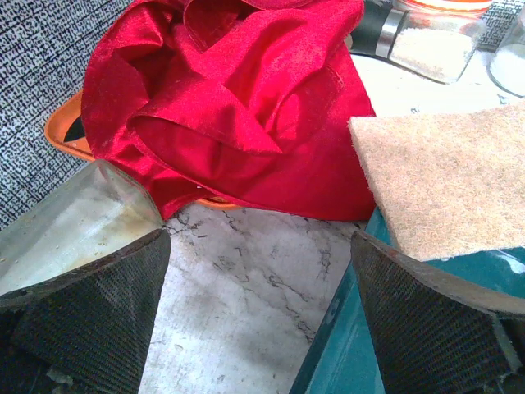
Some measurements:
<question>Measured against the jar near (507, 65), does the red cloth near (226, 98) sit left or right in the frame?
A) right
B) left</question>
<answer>B</answer>
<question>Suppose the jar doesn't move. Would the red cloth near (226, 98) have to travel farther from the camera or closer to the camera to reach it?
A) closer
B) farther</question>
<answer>B</answer>
